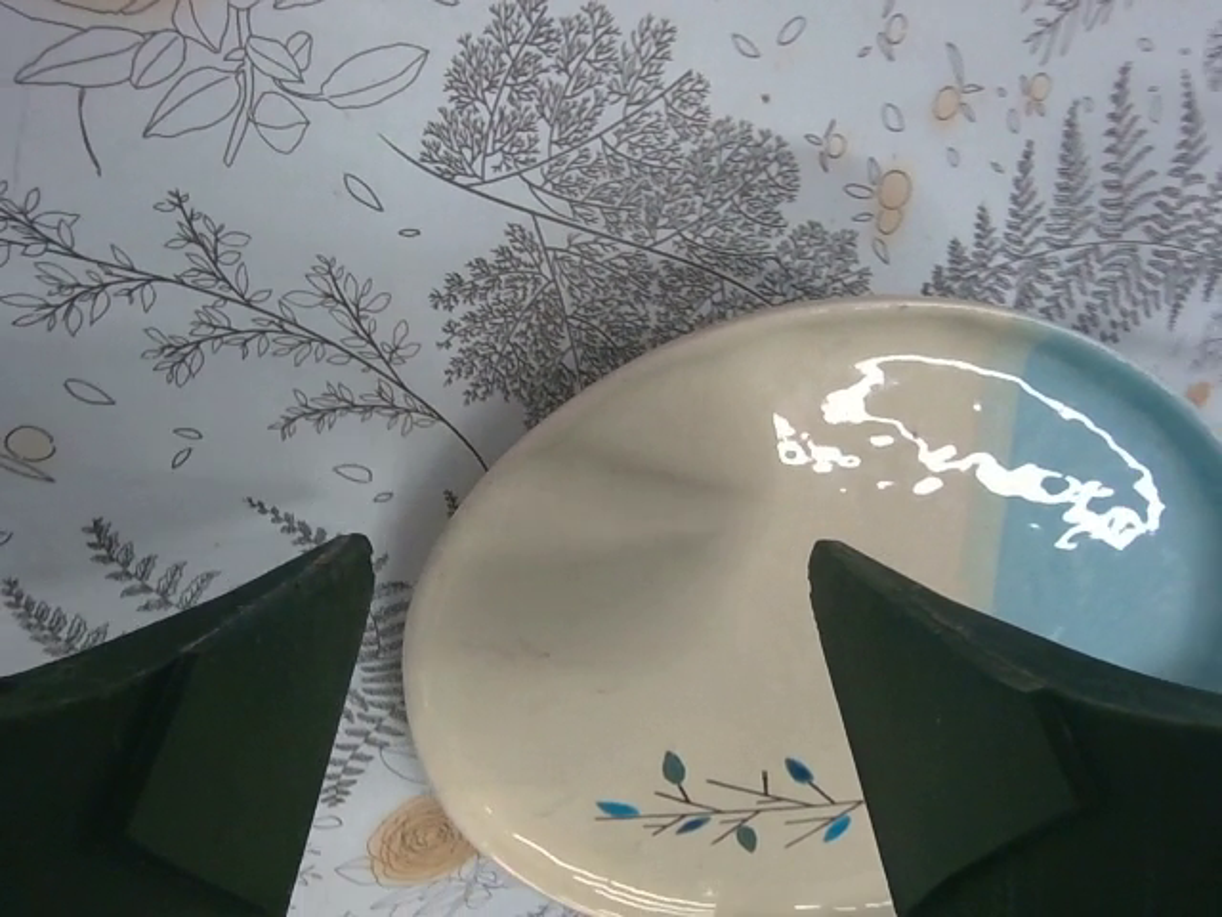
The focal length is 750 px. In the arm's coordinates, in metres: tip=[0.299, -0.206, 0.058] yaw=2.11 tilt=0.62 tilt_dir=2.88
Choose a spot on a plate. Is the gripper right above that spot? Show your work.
Plate: pixel (631, 734)
Going straight down, the gripper lands at: (552, 515)
Error right in the image: about 0.019 m
Error up in the image: about -0.071 m
Image right, in the arm's axes = (cos(yaw), sin(yaw)) = (cos(2.11), sin(2.11)) = (-0.513, 0.858)
Image up, in the arm's axes = (-sin(yaw), cos(yaw)) = (-0.858, -0.513)
Move = error right * image right + error up * image up = 0.019 * (-0.513, 0.858) + (-0.071) * (-0.858, -0.513) = (0.051, 0.053) m
Goal = tip + move = (0.299, -0.206) + (0.051, 0.053) = (0.350, -0.153) m
Distance to move = sqrt(0.051^2 + 0.053^2) = 0.074 m
Lined up (within 0.02 m)? 0.074 >= 0.02, so no
